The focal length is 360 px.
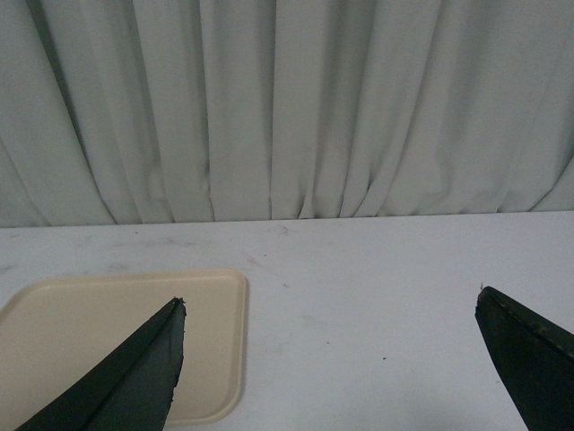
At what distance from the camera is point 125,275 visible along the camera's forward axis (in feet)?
1.673

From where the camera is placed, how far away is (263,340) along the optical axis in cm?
42.0

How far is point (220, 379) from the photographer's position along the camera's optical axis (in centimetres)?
37.4

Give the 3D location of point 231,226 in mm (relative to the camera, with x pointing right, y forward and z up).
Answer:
(-99, 639, -12)

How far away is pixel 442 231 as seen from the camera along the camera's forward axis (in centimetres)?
62.2

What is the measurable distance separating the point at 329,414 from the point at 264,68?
1.408ft

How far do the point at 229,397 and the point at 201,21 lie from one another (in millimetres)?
431

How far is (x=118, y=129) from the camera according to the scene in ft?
1.688

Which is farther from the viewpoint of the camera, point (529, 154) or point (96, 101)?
point (529, 154)

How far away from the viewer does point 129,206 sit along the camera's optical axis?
624mm

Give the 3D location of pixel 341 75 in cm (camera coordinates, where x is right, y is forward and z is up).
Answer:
(7.7, 50.9, 20.6)

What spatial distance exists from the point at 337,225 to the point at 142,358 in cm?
57.7

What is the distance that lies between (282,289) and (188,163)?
246mm

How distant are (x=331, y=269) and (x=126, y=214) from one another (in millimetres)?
376

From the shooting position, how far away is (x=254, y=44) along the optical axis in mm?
469

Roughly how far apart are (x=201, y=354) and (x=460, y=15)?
53.0cm

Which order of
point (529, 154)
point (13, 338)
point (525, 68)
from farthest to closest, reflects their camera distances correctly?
point (529, 154), point (525, 68), point (13, 338)

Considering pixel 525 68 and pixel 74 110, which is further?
pixel 74 110

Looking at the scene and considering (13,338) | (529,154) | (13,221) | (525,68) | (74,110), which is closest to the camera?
(13,338)

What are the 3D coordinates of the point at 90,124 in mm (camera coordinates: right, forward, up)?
(-298, 535, 144)

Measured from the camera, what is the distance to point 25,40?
45.8cm

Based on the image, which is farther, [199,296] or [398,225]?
[398,225]

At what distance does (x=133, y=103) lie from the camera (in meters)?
0.504
